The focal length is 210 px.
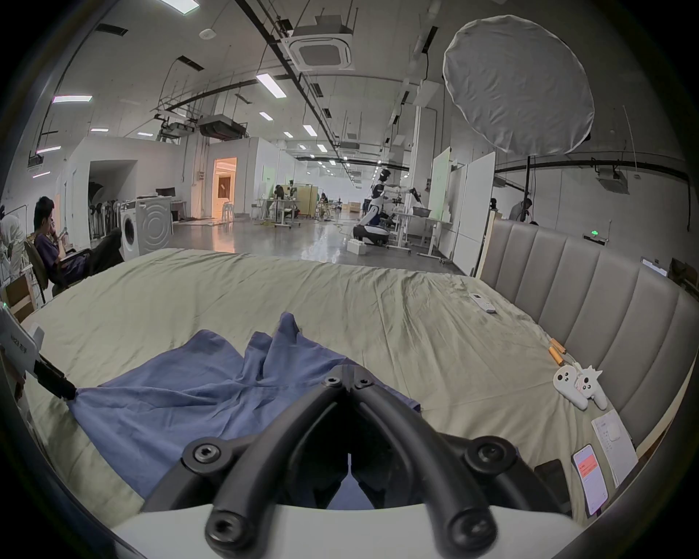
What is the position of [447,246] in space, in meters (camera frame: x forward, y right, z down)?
(3.573, 1.828, -0.630)

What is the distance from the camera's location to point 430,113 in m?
4.432

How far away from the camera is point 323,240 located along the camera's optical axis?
4.160 meters

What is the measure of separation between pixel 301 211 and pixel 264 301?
6845 mm

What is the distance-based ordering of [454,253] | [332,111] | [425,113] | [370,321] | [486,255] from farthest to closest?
[332,111], [425,113], [454,253], [486,255], [370,321]

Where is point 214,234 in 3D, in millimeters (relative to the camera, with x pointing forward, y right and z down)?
(4077, -3146, -1044)

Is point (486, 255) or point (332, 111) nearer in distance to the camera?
point (486, 255)

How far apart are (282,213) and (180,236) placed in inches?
114.98

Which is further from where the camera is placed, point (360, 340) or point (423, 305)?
point (423, 305)

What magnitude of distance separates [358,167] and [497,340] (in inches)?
288.65

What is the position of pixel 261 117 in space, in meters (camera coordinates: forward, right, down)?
(5.295, -3.082, -5.639)

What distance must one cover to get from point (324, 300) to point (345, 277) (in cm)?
22.1

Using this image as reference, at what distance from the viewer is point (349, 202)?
681.8cm

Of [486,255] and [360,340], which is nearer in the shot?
[360,340]

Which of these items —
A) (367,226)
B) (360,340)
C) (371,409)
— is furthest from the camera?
(367,226)

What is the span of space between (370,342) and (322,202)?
688.0cm

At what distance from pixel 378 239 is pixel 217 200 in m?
6.137

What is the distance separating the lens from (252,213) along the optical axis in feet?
20.141

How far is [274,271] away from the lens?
2.641ft

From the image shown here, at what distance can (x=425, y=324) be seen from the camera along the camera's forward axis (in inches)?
21.30

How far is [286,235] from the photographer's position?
434.8 cm

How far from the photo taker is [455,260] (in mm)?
3147

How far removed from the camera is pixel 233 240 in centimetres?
369.0
